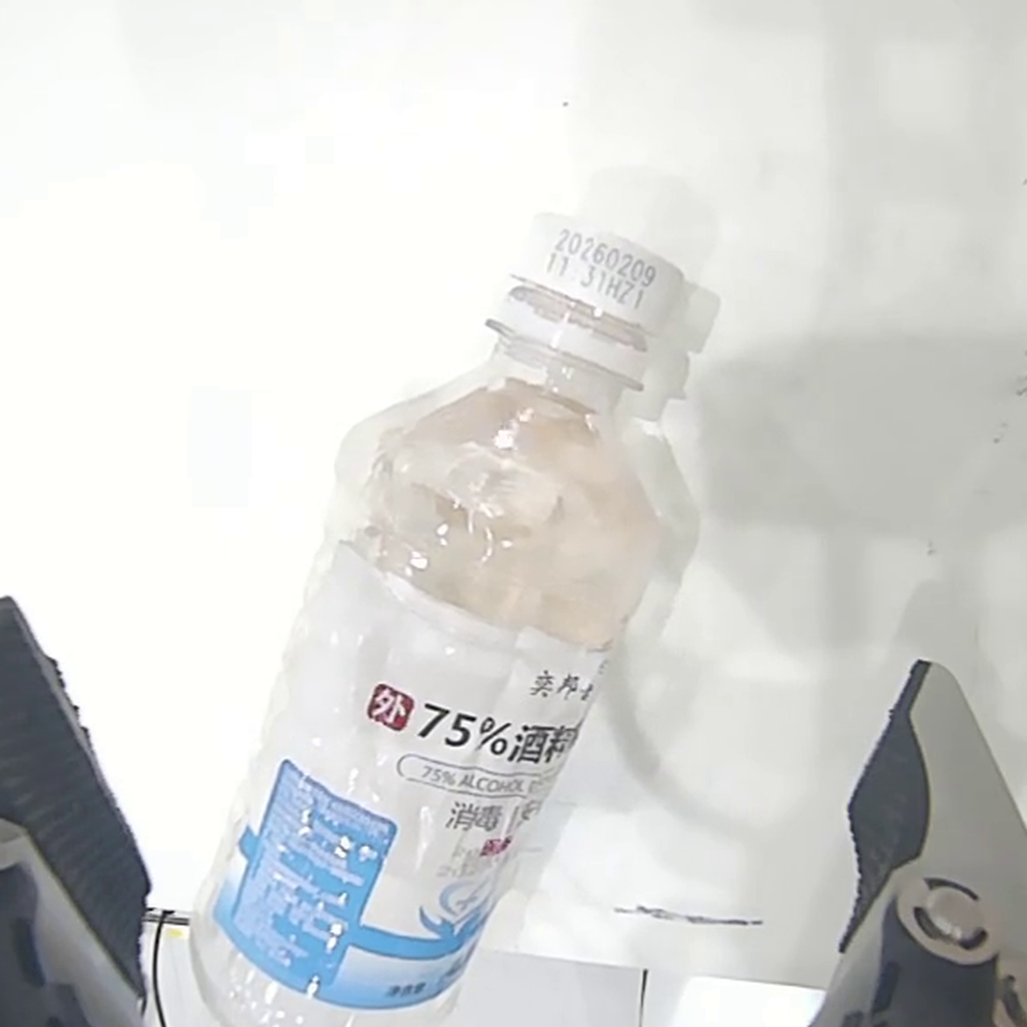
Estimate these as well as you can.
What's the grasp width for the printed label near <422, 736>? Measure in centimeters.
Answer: Approximately 5.3 centimeters
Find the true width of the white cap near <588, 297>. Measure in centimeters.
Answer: Approximately 2.7 centimeters
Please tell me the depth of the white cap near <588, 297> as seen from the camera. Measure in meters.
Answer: Approximately 0.140 meters
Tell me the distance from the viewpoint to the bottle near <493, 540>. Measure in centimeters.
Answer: Approximately 14.5 centimeters
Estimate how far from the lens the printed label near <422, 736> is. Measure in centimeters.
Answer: Approximately 15.1 centimeters
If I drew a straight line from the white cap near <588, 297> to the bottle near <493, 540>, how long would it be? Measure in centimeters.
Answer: Approximately 4.3 centimeters
